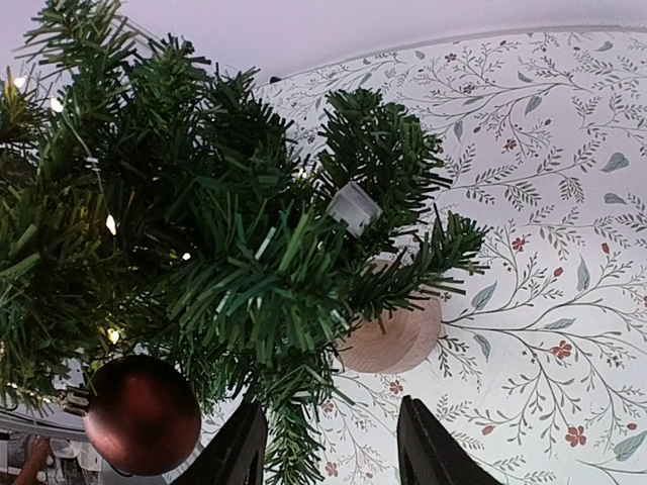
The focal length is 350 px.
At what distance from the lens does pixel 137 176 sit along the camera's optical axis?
4.66 inches

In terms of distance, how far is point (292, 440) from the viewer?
0.603 ft

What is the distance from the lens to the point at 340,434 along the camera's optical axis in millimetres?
333

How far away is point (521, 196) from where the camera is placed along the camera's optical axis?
30.1 centimetres

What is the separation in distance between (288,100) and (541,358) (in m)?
0.61

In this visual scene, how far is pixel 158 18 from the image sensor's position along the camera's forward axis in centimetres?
60.8

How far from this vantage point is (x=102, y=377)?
0.10 meters

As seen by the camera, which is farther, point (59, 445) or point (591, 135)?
point (59, 445)

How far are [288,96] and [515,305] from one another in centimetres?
57.1

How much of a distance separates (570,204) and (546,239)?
0.141ft

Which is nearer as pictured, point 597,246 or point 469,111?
point 597,246

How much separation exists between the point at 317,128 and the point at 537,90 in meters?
0.34

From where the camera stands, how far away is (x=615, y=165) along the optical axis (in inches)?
9.51

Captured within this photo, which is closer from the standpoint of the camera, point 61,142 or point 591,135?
point 61,142

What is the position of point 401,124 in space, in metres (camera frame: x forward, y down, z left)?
(0.160, -0.057, -0.038)

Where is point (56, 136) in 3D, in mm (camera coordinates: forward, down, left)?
(97, -39, 100)

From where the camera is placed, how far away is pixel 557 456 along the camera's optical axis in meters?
0.20
